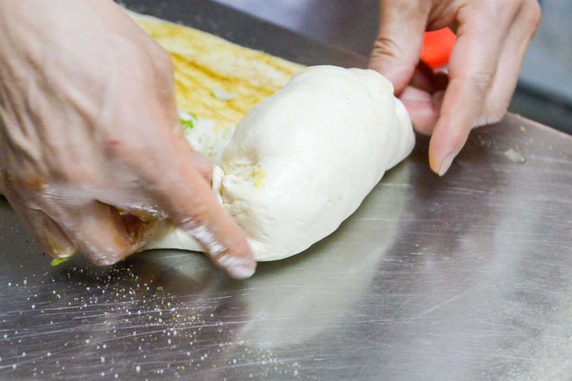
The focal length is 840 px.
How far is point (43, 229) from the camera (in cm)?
44.3
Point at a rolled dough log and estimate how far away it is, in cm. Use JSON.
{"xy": [307, 159], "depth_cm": 46.1}
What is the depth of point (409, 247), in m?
0.51
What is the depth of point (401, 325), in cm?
46.1
